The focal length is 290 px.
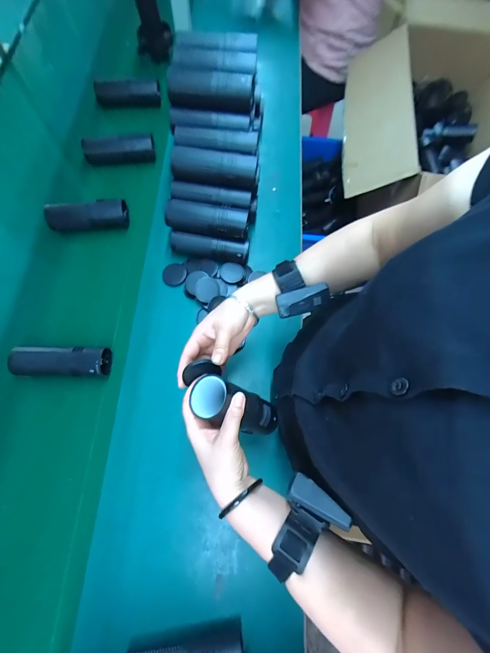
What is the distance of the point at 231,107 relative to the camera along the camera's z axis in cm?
59.1

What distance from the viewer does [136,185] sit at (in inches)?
32.87

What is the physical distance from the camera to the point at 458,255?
0.572ft

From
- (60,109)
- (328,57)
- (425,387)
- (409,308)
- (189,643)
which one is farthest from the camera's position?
(328,57)

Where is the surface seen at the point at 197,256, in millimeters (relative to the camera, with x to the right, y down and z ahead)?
(-105, -155, 629)

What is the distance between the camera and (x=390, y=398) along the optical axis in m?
0.184

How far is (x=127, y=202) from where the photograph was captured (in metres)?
0.837

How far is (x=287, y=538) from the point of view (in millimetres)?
287

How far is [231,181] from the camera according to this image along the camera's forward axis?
560mm

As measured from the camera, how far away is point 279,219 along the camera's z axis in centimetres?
72.8

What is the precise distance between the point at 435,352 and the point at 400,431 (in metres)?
0.052

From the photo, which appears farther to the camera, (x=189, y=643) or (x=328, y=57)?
(x=328, y=57)

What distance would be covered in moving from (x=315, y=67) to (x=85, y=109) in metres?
0.987

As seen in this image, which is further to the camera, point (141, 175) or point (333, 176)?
point (333, 176)

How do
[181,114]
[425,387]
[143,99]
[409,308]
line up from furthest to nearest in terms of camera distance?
[143,99] > [181,114] > [409,308] > [425,387]

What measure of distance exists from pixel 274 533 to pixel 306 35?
1622mm

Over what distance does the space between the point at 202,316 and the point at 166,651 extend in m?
0.520

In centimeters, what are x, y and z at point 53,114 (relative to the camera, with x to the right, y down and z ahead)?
(-68.9, -76.3, 102.9)

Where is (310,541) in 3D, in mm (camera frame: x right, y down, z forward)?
(66, 216, 288)

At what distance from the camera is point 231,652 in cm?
40.0

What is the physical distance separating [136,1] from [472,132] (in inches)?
47.61

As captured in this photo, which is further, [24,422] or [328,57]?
[328,57]

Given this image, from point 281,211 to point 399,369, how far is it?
61.6 cm
